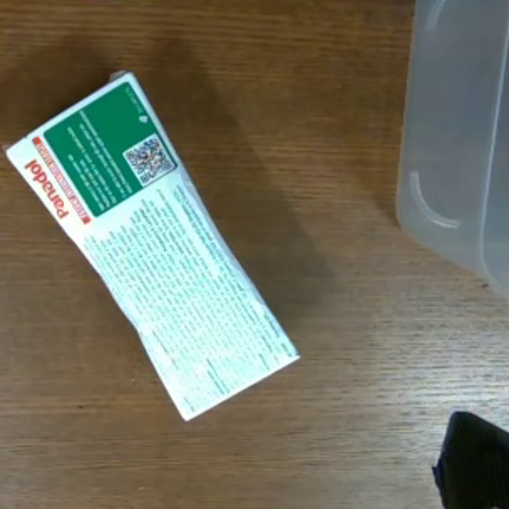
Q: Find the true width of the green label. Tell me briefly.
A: Just about 3.4 cm.
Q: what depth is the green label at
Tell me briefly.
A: It's 18.5 cm away.
